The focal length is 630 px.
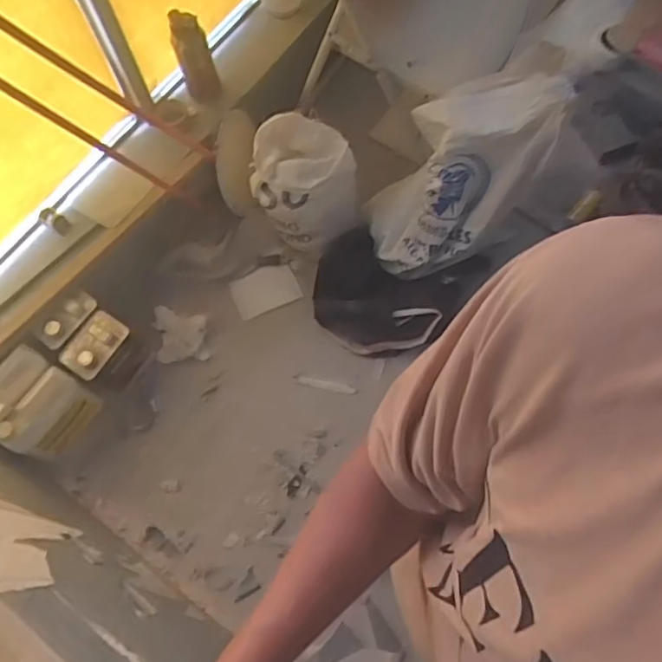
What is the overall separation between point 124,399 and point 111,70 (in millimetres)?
787

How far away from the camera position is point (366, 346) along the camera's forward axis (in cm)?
160.4

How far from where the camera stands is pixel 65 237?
1.54 meters

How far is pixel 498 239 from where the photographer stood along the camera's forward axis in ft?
5.27

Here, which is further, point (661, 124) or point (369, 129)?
point (369, 129)

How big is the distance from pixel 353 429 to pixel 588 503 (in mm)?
1322

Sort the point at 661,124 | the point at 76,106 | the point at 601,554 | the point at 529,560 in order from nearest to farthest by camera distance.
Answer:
the point at 601,554 → the point at 529,560 → the point at 76,106 → the point at 661,124

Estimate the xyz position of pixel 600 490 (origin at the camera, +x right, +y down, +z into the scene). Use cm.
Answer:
(11.7, 6.9, 27.4)

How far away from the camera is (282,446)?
5.213 feet

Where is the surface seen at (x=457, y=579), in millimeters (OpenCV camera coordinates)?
(83, 162, 412)

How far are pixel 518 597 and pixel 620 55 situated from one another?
1.06 metres

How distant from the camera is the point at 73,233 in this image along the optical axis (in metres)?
1.53

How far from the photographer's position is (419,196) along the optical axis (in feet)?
4.97

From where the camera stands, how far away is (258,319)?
5.439 ft

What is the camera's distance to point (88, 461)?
1552 millimetres

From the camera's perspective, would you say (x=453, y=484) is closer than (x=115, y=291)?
Yes

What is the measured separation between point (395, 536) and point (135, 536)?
1.17 m

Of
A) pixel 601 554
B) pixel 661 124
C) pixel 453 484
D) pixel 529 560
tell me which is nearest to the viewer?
pixel 601 554

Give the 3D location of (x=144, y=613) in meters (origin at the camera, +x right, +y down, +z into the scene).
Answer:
(-0.352, 0.533, 1.188)

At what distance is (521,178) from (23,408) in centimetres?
119.5

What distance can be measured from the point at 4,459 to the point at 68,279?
43.2cm

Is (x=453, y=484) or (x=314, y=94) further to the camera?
(x=314, y=94)

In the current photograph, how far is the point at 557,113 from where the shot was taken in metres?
1.19
